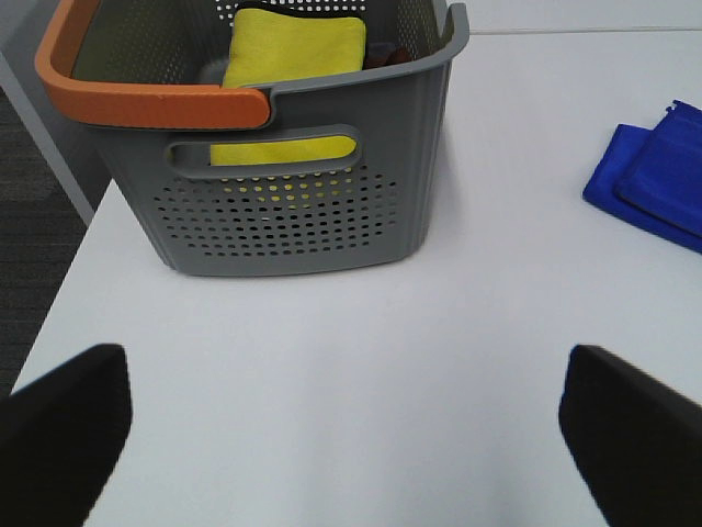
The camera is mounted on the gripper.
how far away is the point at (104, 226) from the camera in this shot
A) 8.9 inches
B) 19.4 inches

B)

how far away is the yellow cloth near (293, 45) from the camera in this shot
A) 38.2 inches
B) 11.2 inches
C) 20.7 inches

C)

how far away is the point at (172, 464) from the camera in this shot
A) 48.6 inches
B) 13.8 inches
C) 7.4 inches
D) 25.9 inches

B)

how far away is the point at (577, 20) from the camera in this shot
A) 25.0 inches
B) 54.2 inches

A)

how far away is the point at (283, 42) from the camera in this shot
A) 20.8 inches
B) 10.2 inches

A)

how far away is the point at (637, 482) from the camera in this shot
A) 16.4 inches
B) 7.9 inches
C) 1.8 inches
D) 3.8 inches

D)

